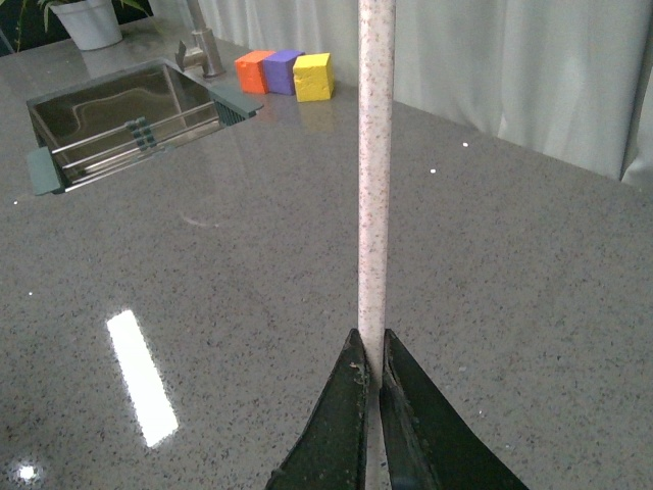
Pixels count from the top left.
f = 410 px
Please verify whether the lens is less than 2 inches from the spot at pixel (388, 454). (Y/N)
N
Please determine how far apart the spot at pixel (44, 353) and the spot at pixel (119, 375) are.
Roughly 3.5 inches
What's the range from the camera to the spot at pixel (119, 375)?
Roughly 13.2 inches
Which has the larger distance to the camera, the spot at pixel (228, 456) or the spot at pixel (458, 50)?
The spot at pixel (458, 50)
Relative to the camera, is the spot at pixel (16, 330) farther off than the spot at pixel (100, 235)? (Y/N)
N
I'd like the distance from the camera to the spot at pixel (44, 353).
Roughly 14.4 inches
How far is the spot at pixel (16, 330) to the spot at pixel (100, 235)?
Roughly 5.8 inches
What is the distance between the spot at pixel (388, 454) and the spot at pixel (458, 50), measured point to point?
Roughly 23.2 inches
